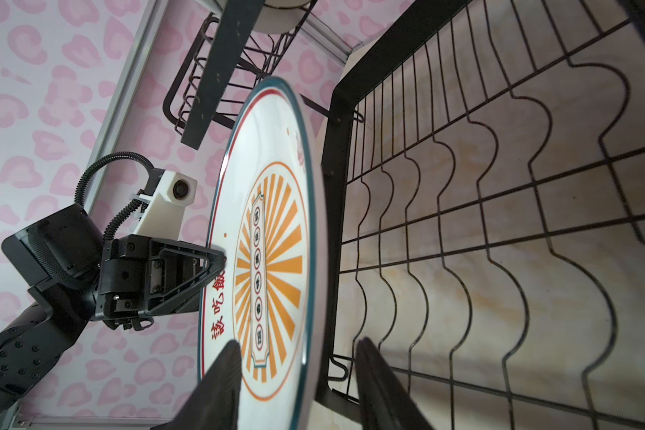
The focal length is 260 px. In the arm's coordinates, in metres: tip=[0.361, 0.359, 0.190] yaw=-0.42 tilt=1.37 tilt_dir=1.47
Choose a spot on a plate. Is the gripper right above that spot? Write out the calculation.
Plate: at (263, 303)
Where the gripper would land: (526, 398)
Error right in the image ≈ -0.041 m
Error up in the image ≈ 0.034 m
Image right, in the arm's axes = (cos(yaw), sin(yaw)) = (cos(-0.42), sin(-0.42)) = (0.913, -0.408)
Image up, in the arm's axes = (-sin(yaw), cos(yaw)) = (0.408, 0.913)
Move = error right · image right + error up · image up = -0.041 · (0.913, -0.408) + 0.034 · (0.408, 0.913) = (-0.024, 0.048) m
Target = tip + move = (0.361, 0.359) + (-0.024, 0.048) = (0.337, 0.407) m
Distance to move = √((-0.024)² + 0.048²) = 0.054 m
Lined up (within 0.02 m)? 0.054 ≥ 0.02, so no
